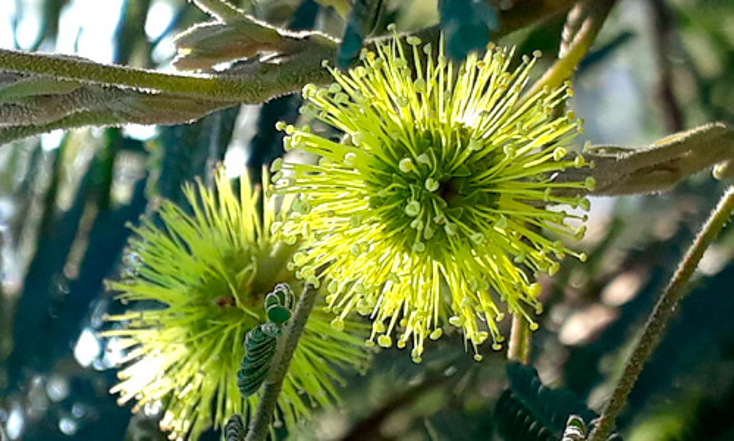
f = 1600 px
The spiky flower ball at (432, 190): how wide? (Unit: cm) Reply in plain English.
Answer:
To grasp the spiky flower ball at (432, 190), the gripper must open about 1.3 cm.
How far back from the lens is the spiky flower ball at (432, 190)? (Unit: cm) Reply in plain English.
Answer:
The spiky flower ball at (432, 190) has a depth from the camera of 6.5 cm.
